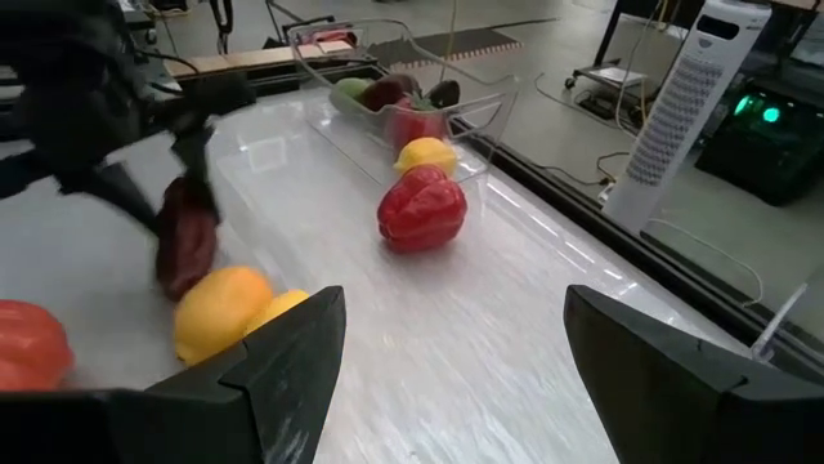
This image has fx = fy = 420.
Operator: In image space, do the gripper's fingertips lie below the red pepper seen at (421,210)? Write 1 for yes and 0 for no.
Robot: 1
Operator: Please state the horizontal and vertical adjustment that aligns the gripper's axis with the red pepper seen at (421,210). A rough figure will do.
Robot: left 1cm / down 5cm
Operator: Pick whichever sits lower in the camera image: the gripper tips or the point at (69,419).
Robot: the point at (69,419)
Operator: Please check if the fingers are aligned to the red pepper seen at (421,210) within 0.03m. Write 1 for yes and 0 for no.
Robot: 0
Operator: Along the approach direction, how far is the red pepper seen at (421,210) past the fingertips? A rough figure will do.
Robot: 25cm
